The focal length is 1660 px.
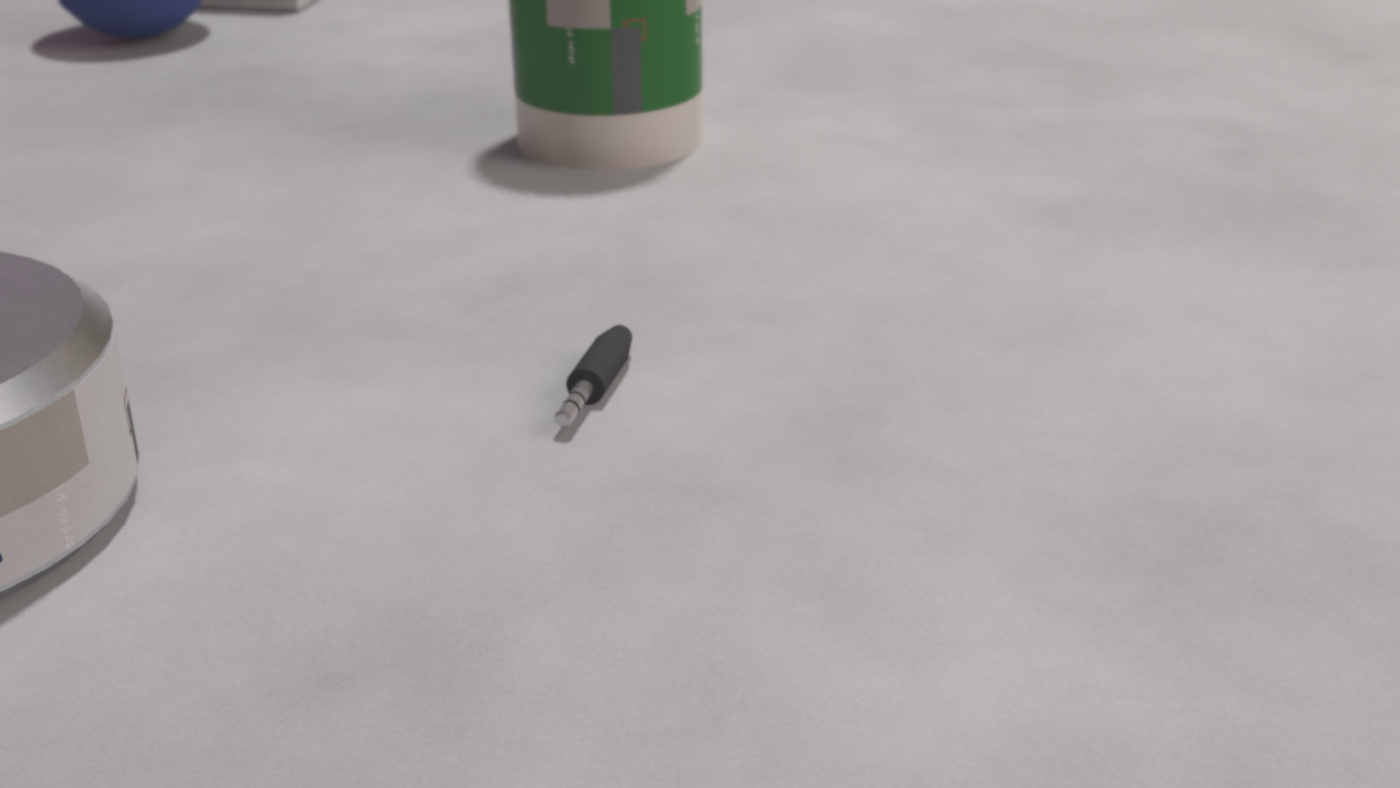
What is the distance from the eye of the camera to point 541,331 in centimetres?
35.3

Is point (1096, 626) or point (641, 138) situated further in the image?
point (641, 138)

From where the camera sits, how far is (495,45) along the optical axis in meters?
0.555

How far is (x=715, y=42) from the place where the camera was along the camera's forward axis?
55.5 cm

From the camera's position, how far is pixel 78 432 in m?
0.267

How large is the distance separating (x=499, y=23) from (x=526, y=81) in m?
0.148

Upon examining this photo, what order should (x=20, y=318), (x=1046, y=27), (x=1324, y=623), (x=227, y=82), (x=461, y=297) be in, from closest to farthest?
(x=1324, y=623) < (x=20, y=318) < (x=461, y=297) < (x=227, y=82) < (x=1046, y=27)

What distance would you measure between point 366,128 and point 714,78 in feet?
0.362

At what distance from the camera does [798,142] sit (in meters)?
0.461

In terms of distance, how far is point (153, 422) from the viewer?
12.52 inches

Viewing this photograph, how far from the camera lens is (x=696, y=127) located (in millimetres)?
455

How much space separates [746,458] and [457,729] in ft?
0.289

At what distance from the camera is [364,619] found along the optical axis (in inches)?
10.18

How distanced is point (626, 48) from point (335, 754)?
0.245 metres

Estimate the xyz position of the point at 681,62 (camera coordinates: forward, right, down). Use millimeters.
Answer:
(440, -5, -88)

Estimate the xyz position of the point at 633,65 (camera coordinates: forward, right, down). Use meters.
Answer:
(0.431, -0.017, -0.085)

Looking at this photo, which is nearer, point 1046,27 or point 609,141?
point 609,141
